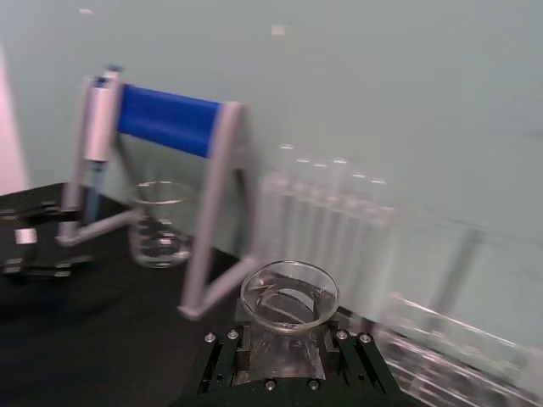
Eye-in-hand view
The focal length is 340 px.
- In terms of depth, which comes first from the camera: pixel (94, 148) or pixel (46, 334)?
- Pixel (46, 334).
- how far away is pixel (416, 170) from the camera in this shot
(Unit: centimeters)
- Around 38.0 centimetres.
- Tell me how far into the scene pixel (372, 167) sits, measured from the camera. (Unit: centimeters)
- Around 40.8 centimetres.
- What's the depth of pixel (477, 47) in this frame? (Unit: centimeters)
- Around 31.6 centimetres.
- Depth estimate for pixel (135, 328), please. (Unit: centimeters)
- Around 40.9 centimetres.
- In this picture, how far from the camera is pixel (486, 331)? (Unit: centimeters)
- Around 39.0 centimetres.
- how far away is pixel (486, 331) from pixel (94, 148)
(Unit: centimeters)
- Around 56.2 centimetres.
